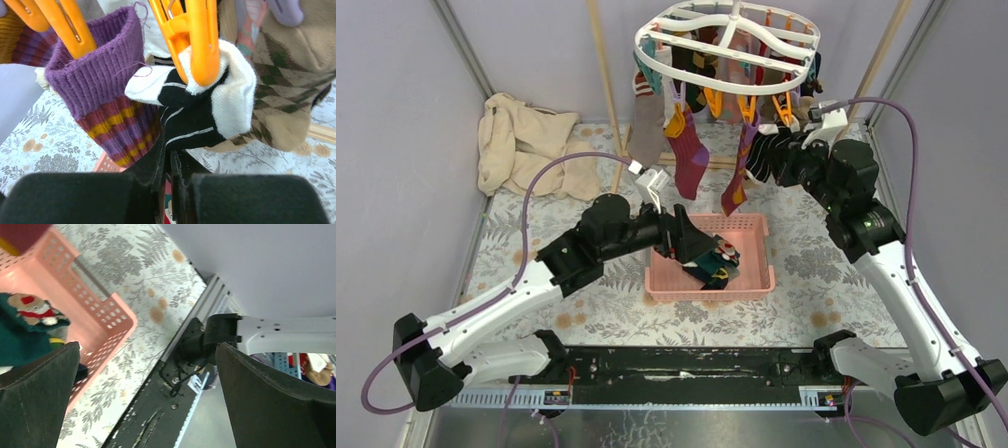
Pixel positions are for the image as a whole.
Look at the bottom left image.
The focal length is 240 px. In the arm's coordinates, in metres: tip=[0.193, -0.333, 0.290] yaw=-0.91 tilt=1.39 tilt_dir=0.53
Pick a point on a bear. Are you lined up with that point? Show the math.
Bear: at (19, 330)
Spot straight below the gripper: (34, 398)
Offset right in the image ≈ -0.047 m
Offset up in the image ≈ 0.077 m
Image right, in the arm's axes = (cos(yaw), sin(yaw)) = (cos(-0.91), sin(-0.91)) = (0.614, -0.790)
Image up, in the arm's axes = (-sin(yaw), cos(yaw)) = (0.790, 0.614)
Move = offset right * image right + offset up * image up = -0.047 * (0.614, -0.790) + 0.077 * (0.790, 0.614) = (0.032, 0.084) m
New position = tip + move = (0.193, -0.333) + (0.032, 0.084) = (0.225, -0.249) m
Length of the move = sqrt(0.032^2 + 0.084^2) = 0.090 m
Lined up (within 0.02 m)? 0.090 >= 0.02, so no
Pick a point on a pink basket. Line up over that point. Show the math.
Pink basket: at (97, 302)
Spot straight below the gripper: (34, 398)
Offset right in the image ≈ 0.058 m
Offset up in the image ≈ 0.158 m
Image right, in the arm's axes = (cos(yaw), sin(yaw)) = (cos(-0.91), sin(-0.91)) = (0.614, -0.790)
Image up, in the arm's axes = (-sin(yaw), cos(yaw)) = (0.790, 0.614)
Move = offset right * image right + offset up * image up = 0.058 * (0.614, -0.790) + 0.158 * (0.790, 0.614) = (0.160, 0.051) m
New position = tip + move = (0.193, -0.333) + (0.160, 0.051) = (0.353, -0.282) m
Length of the move = sqrt(0.160^2 + 0.051^2) = 0.168 m
Lined up before the move (within 0.02 m)? 0.168 >= 0.02, so no
